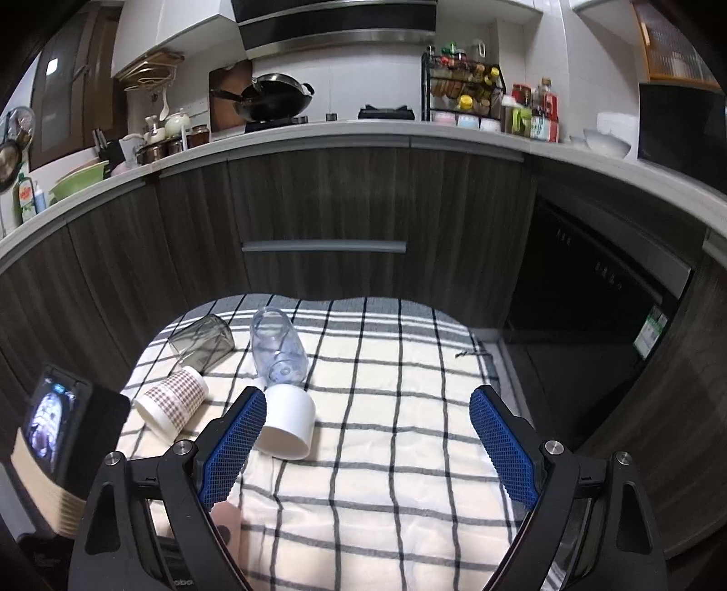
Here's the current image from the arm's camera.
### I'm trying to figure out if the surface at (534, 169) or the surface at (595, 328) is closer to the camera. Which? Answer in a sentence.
Pretty sure it's the surface at (595, 328).

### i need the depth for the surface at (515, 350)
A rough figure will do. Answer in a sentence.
The surface at (515, 350) sits about 89 cm away.

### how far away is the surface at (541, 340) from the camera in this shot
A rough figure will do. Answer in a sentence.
The surface at (541, 340) sits about 70 cm away.

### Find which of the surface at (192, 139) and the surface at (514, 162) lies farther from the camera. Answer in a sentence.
The surface at (192, 139) is farther.

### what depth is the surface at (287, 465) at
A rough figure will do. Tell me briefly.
About 26 cm.

